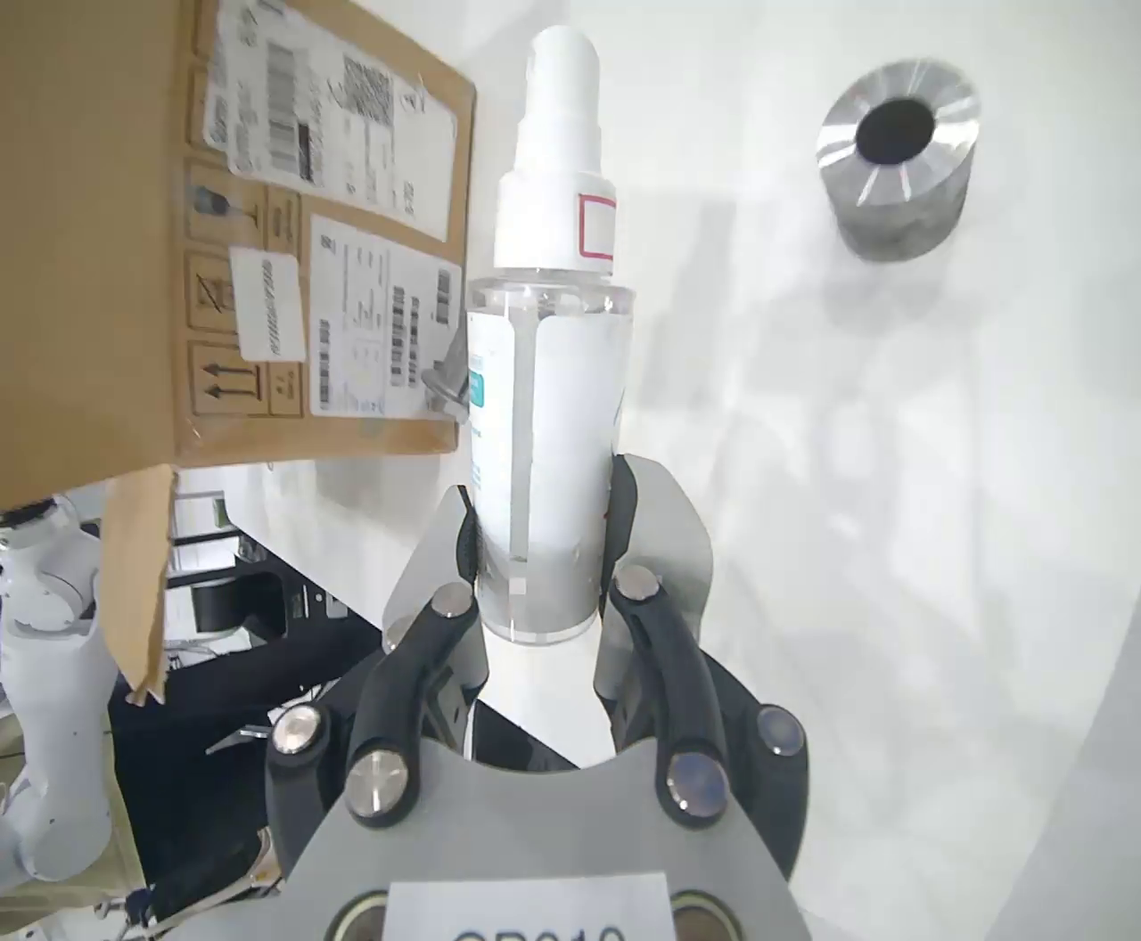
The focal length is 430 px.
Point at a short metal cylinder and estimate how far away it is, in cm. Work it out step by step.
Pixel: (896, 170)
Edge pixels: (816, 161), (972, 161)
Size in pixels = 972 - 816 = 156 px
Real size: about 3.9 cm
Depth = focal length * real size / size in pixels = 430 * 3.9 / 156 = 10.8 cm
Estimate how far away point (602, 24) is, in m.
0.210
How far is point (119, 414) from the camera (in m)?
0.187
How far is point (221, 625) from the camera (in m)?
1.334
